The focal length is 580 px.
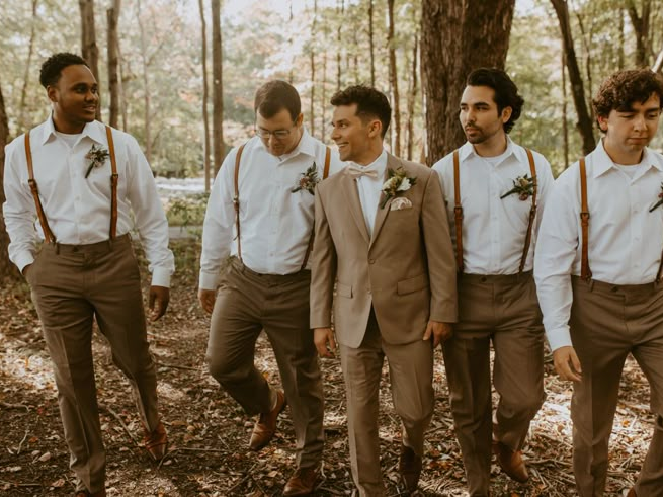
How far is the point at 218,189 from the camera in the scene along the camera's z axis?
379 centimetres

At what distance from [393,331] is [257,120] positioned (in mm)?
1498

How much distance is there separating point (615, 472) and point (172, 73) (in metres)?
43.0

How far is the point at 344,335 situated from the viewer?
10.7 feet

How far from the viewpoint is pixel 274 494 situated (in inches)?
143

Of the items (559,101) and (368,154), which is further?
(559,101)

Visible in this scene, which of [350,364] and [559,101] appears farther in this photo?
[559,101]

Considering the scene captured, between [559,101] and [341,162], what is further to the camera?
[559,101]

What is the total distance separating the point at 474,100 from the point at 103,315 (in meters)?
2.57

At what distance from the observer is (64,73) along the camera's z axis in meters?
3.42

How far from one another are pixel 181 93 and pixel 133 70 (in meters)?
3.60

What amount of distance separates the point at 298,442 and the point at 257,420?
0.84 metres

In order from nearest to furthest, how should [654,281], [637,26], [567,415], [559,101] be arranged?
[654,281] → [567,415] → [637,26] → [559,101]

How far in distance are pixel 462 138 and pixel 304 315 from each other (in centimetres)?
238

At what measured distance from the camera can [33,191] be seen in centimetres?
342

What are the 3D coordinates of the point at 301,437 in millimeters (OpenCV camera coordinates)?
(-194, 1212, 3706)

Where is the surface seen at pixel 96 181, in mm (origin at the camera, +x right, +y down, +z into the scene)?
(-1428, -406, 3523)

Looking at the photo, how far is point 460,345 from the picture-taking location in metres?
3.32

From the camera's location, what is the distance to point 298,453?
145 inches

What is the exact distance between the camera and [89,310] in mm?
3635

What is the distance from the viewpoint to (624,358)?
298 centimetres

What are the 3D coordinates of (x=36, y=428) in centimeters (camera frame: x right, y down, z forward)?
(-226, 138, 444)

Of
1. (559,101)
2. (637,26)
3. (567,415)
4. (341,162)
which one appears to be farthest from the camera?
(559,101)
